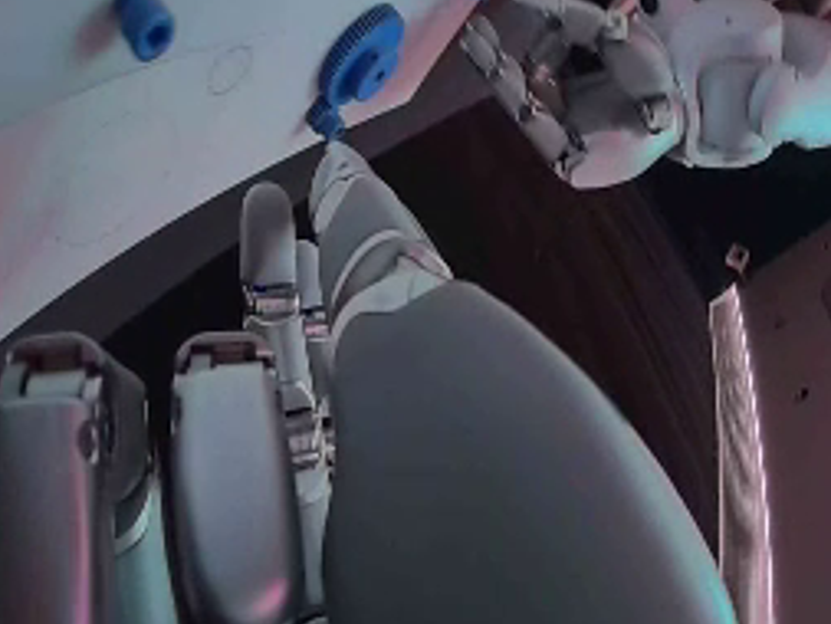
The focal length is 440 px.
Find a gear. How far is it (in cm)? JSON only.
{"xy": [356, 54], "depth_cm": 22.6}
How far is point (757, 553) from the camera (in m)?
1.449
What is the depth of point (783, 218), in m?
2.334
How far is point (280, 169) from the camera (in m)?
0.311
